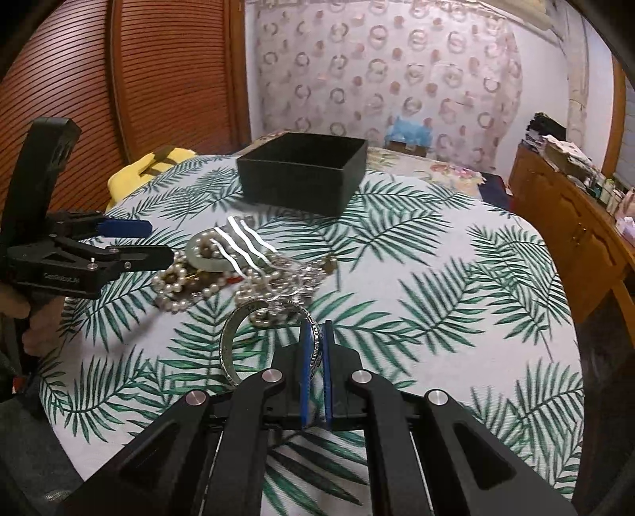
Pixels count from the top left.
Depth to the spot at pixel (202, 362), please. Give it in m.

0.14 m.

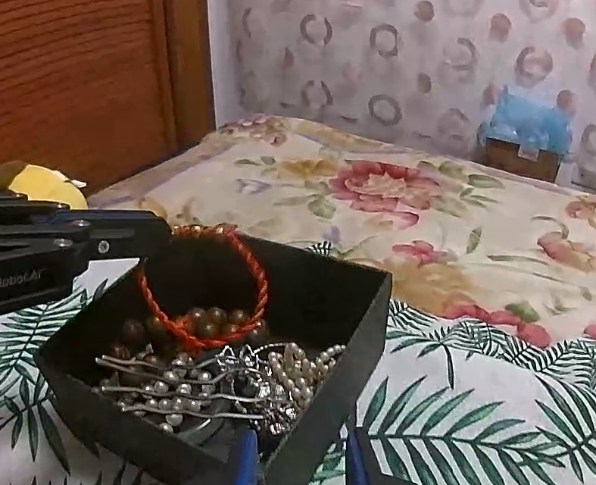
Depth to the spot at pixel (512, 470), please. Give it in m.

0.18 m.

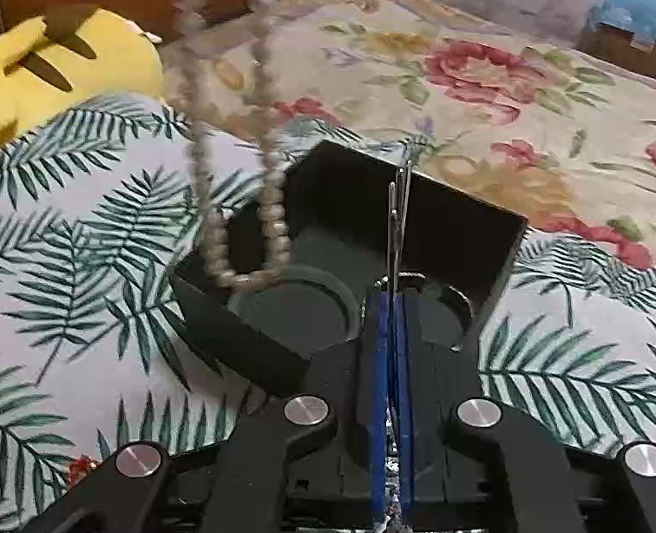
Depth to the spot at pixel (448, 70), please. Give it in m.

1.07 m.

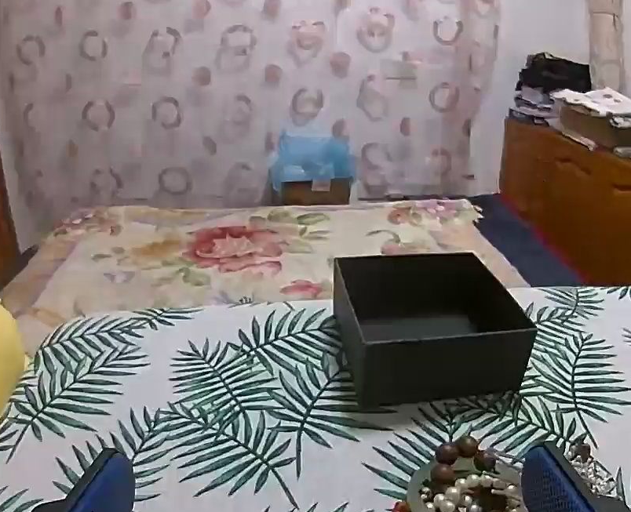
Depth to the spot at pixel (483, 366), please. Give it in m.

0.32 m.

